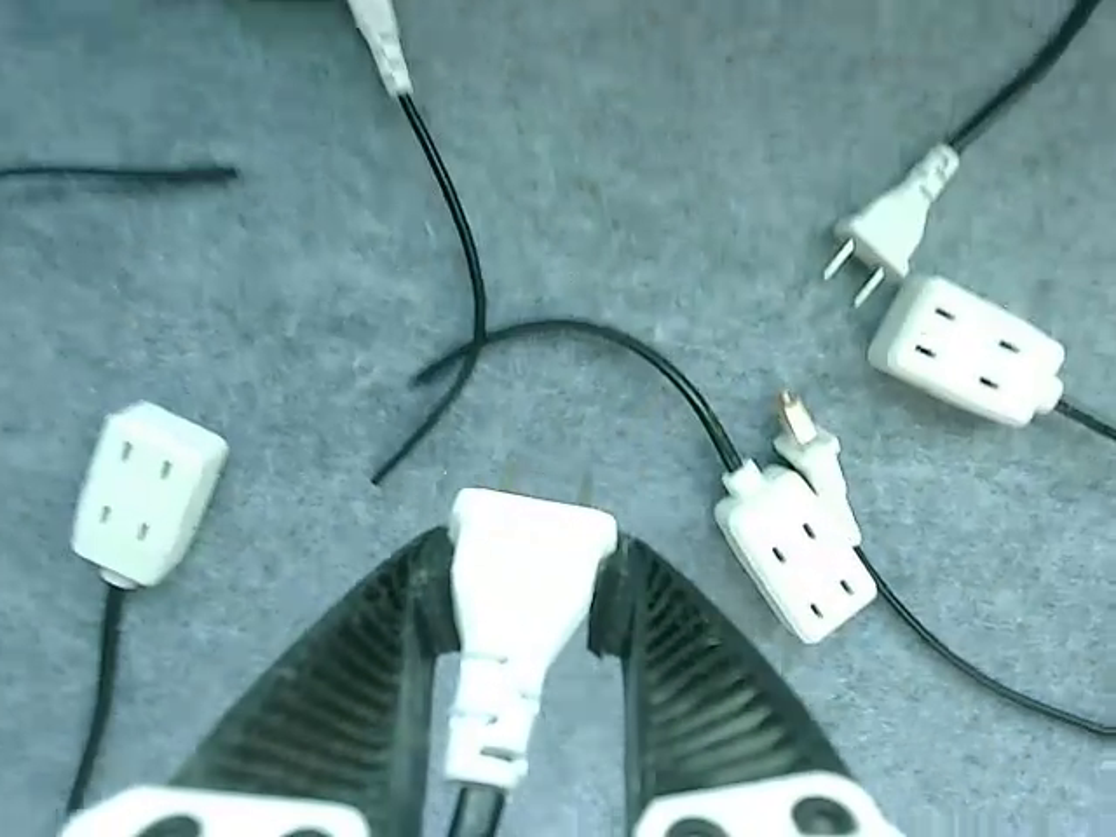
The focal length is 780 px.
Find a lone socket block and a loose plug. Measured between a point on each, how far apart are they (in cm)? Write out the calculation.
Lone socket block: pixel (147, 492), depth ≈ 23.3 cm
Loose plug: pixel (891, 224), depth ≈ 23.3 cm
Difference in the image plane ≈ 23.4 cm
Depth difference = 23.3 - 23.3 = 0.0 cm
Total distance = sqrt(difference in the image plane^2 + depth difference^2) = sqrt(23.4^2 + 0.0^2) = 23.4 cm
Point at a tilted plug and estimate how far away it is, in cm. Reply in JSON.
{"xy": [804, 449], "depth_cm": 23.5}
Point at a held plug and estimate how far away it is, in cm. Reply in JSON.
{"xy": [517, 602], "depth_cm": 11.4}
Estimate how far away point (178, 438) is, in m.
0.232
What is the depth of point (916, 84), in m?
0.237
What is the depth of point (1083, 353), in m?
0.247
